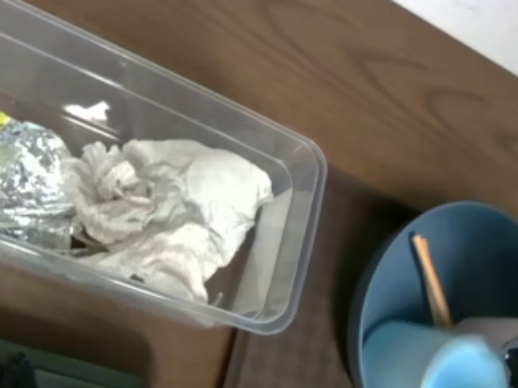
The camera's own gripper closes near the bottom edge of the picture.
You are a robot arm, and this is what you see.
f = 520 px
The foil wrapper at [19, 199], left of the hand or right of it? Left
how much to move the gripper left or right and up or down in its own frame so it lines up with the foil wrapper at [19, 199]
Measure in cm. Left: 15.9 cm, down: 7.4 cm
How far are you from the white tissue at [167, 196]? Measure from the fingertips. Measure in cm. 27.2 cm
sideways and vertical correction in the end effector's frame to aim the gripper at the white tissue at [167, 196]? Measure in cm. Left: 7.2 cm, down: 8.5 cm
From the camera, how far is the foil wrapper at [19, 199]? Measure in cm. 32.5 cm
